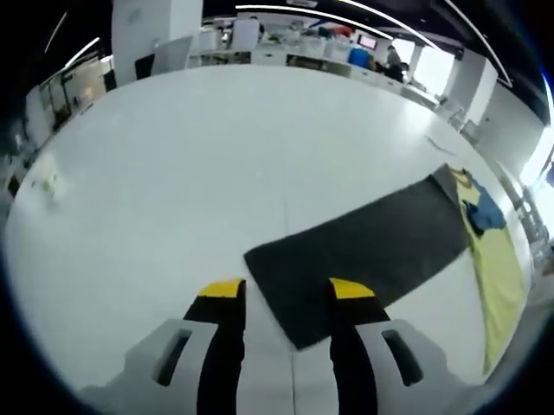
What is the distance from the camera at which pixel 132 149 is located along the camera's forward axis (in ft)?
0.692

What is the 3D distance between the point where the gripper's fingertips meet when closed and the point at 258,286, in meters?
0.020

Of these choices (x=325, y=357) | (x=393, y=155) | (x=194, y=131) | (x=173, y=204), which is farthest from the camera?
(x=393, y=155)

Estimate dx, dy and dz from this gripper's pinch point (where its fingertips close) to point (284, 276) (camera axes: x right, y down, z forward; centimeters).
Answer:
(0.3, 0.5, 0.8)

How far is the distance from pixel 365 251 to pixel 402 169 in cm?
18.3

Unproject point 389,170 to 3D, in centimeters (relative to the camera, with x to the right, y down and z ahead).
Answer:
(15.8, -4.9, 24.2)

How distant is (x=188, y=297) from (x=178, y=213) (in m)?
0.080

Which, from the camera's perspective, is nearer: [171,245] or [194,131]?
[171,245]

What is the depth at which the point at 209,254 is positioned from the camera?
0.135 meters

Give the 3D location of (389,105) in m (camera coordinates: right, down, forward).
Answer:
(0.400, -0.373, 0.538)

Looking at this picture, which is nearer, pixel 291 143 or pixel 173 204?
pixel 173 204

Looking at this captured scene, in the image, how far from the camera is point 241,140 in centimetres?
23.9

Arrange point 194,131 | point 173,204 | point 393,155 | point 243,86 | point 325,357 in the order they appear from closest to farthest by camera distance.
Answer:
point 325,357
point 173,204
point 194,131
point 393,155
point 243,86

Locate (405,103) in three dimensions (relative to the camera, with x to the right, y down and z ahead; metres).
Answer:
(0.614, -0.508, 0.677)

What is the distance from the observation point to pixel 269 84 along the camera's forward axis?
1.454ft

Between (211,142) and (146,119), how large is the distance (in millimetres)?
215

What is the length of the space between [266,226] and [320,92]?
46.3 centimetres

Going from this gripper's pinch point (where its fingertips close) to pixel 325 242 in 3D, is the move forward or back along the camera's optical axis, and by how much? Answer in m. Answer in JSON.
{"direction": "forward", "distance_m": 0.030}

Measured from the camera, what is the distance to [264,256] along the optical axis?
141 mm

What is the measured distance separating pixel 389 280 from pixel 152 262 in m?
0.208

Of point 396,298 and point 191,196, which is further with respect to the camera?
point 191,196

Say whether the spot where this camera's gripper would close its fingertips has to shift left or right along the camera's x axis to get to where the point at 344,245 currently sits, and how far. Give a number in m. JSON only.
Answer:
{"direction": "right", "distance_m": 0.056}

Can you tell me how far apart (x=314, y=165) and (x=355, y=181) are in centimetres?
5.4

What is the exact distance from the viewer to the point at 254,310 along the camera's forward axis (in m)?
0.113

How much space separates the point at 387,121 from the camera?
0.393 m

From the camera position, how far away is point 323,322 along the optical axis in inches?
4.37

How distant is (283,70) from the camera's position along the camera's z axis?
0.620m
